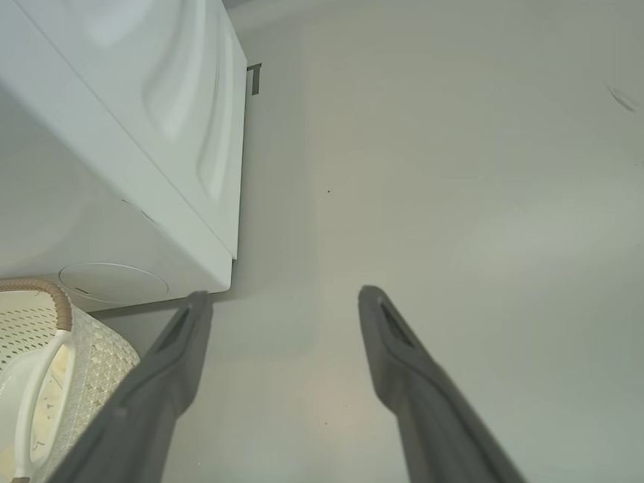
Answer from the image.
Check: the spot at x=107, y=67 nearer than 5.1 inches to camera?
no
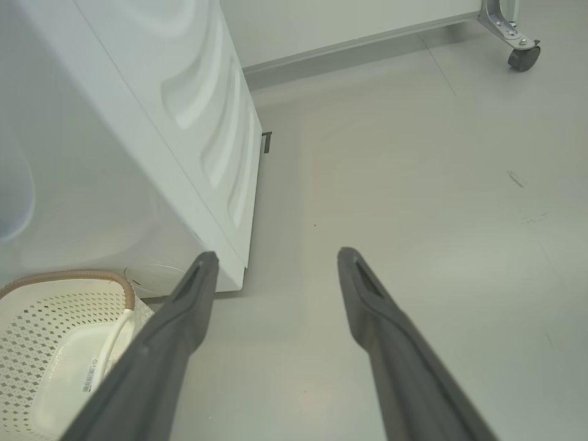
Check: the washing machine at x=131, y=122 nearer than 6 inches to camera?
no
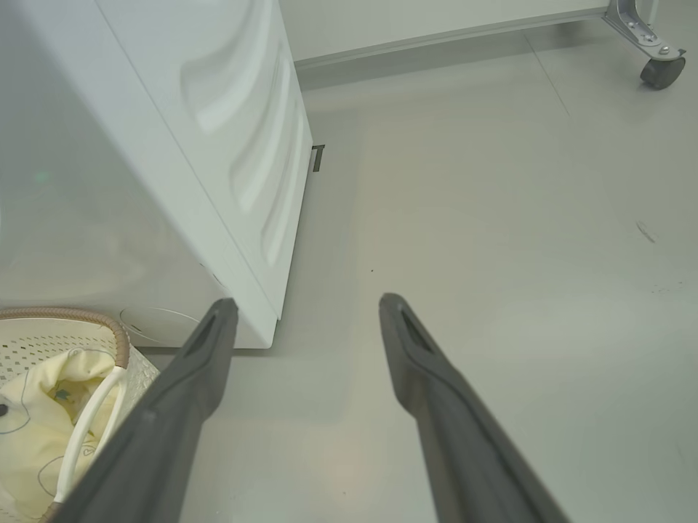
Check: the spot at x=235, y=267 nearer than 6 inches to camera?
no
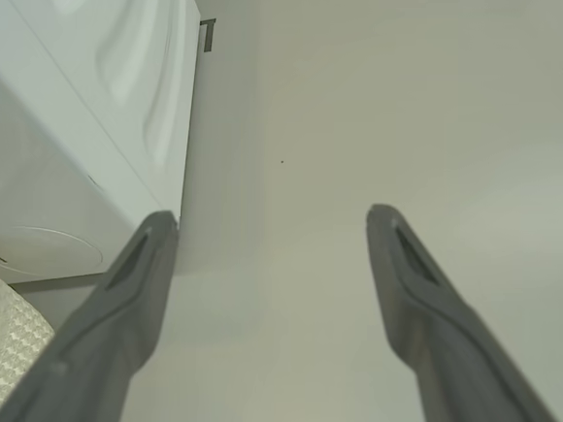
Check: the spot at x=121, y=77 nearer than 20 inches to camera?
yes
